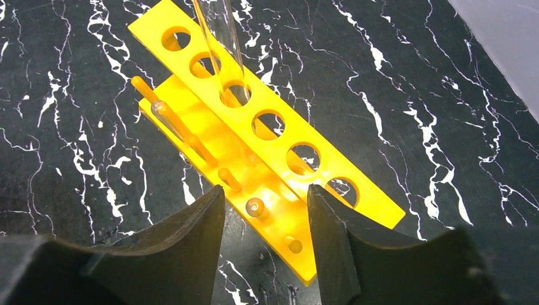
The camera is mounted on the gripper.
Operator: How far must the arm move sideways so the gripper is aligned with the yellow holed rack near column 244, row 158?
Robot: Should be 1.4 centimetres to the left.
